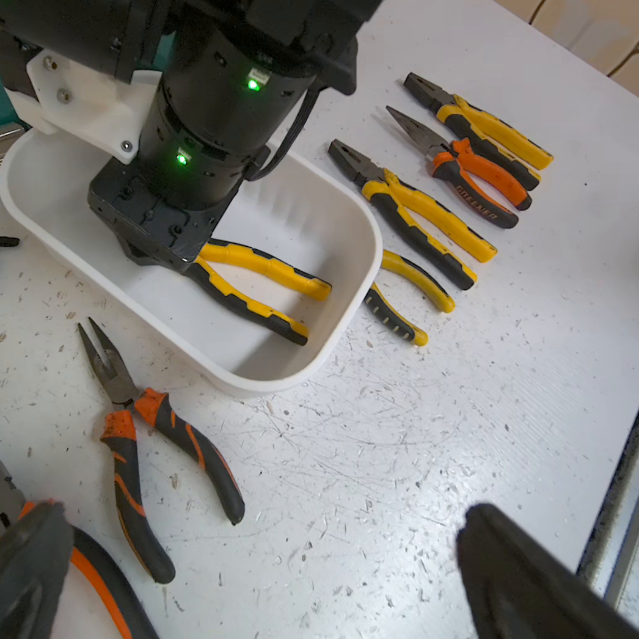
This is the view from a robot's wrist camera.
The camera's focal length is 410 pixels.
How far to the left or right of where the gripper is pointing is the storage box at (292, 207)?
[A] right 2.1 cm
[B] left 2.1 cm
A
Quick one: depth of the storage box at (292, 207)?
[A] 33.7 cm
[B] 56.0 cm
[C] 92.9 cm
A
